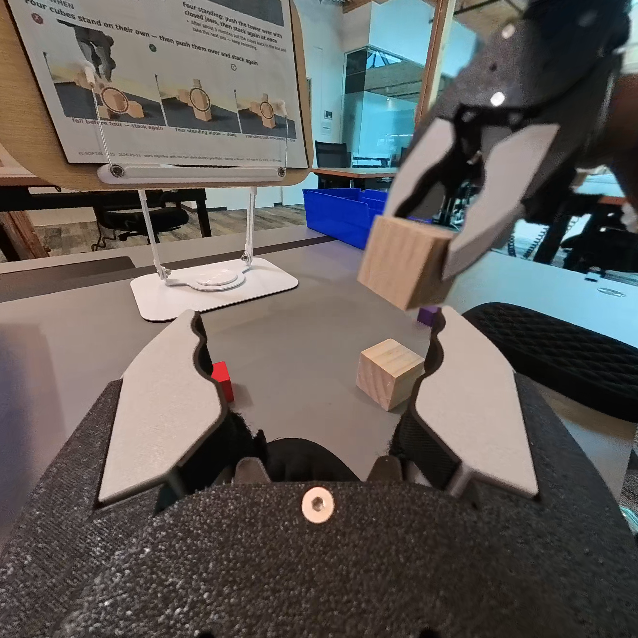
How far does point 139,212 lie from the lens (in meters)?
1.840

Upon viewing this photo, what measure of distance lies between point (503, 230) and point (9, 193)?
1939 millimetres

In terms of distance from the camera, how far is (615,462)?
19.2cm

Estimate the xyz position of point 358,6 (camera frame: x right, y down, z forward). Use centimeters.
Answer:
(62.5, -495.7, 424.6)

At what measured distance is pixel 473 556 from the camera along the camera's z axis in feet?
0.142

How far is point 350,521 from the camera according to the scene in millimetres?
47

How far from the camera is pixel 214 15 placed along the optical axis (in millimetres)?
301

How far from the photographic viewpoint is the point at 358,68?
15.423 ft

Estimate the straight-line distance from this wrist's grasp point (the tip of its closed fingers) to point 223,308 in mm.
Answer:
255

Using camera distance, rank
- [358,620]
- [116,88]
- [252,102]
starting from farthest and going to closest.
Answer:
[252,102] > [116,88] > [358,620]

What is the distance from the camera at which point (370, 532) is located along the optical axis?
0.151ft

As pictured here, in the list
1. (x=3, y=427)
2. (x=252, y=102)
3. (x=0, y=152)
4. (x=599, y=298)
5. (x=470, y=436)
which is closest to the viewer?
(x=470, y=436)

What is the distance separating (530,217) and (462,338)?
0.444 feet

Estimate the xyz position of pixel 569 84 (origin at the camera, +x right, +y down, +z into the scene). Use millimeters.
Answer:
(125, -117, 134)

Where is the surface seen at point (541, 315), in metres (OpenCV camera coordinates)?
(0.277, -0.004, 0.333)

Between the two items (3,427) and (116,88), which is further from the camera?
(116,88)

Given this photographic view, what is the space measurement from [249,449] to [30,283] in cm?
46.8

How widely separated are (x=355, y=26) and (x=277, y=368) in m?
6.419

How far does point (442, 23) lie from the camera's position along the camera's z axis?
3.472 metres

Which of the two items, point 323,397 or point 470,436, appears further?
point 323,397

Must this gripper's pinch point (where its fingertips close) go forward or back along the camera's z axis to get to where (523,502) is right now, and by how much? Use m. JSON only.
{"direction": "back", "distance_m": 0.091}

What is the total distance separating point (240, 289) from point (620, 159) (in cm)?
40.1

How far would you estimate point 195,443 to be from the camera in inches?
2.54

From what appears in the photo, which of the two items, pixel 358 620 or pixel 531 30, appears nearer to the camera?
pixel 358 620

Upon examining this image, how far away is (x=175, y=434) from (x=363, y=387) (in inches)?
7.60

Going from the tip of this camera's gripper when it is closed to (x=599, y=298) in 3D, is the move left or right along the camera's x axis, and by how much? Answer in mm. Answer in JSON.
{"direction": "right", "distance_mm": 457}

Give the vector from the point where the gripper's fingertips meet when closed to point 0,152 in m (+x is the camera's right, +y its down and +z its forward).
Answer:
(-2.610, -1.354, 2.049)
